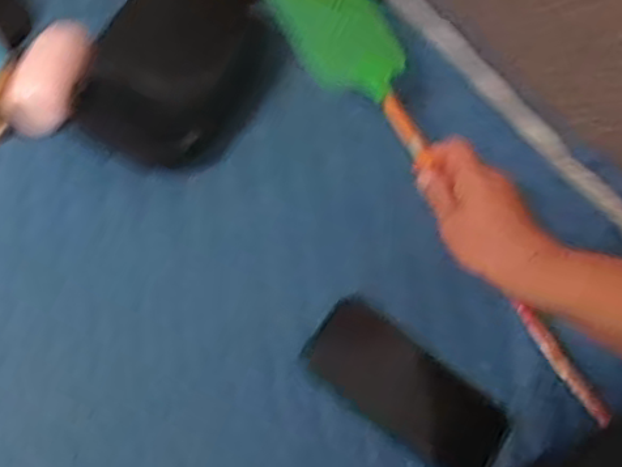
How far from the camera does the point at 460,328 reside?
0.691m

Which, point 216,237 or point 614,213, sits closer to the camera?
point 216,237

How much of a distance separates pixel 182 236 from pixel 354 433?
21.5 centimetres

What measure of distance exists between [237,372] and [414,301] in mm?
167

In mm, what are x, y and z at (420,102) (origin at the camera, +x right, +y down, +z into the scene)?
(106, -132, 812)

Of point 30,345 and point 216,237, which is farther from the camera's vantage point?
point 216,237

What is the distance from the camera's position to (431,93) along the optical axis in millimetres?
816

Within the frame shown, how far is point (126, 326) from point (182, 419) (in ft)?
0.290

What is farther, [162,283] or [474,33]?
[474,33]

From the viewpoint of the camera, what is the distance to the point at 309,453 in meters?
0.620

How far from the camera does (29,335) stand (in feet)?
2.039

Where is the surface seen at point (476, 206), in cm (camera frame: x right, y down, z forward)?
(12.3, -2.2, 63.0)

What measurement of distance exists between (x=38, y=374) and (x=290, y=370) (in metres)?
0.203

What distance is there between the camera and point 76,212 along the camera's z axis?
0.678m

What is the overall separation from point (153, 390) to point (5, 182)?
0.240m

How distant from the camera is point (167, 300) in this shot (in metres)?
0.650

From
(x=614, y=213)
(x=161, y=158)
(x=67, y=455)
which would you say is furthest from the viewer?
(x=614, y=213)

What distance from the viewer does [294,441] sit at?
62.1 cm

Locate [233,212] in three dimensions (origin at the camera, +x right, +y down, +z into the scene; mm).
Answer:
(-71, -19, 701)

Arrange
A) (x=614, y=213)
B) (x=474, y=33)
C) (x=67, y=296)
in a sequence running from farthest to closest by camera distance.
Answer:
(x=474, y=33), (x=614, y=213), (x=67, y=296)

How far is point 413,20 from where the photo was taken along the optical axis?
0.900 meters

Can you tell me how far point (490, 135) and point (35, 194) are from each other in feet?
1.478

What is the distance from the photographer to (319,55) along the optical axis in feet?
2.270
